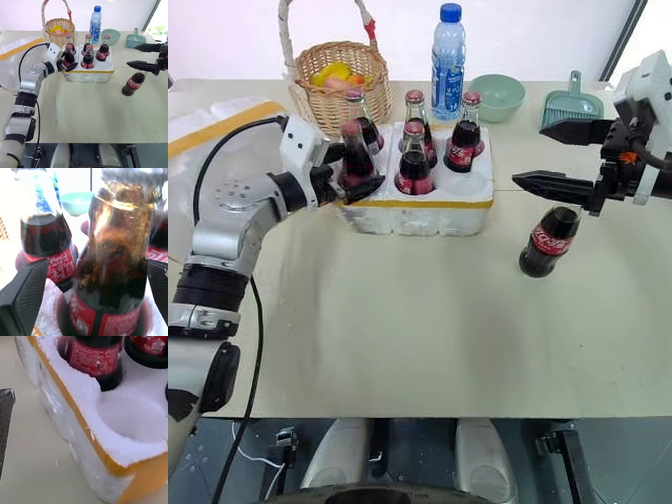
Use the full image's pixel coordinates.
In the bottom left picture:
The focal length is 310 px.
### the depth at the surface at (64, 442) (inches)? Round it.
14

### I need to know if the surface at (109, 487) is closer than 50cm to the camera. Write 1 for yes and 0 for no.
1

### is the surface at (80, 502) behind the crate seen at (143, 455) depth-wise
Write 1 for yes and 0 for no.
1

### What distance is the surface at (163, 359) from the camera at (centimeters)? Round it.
30

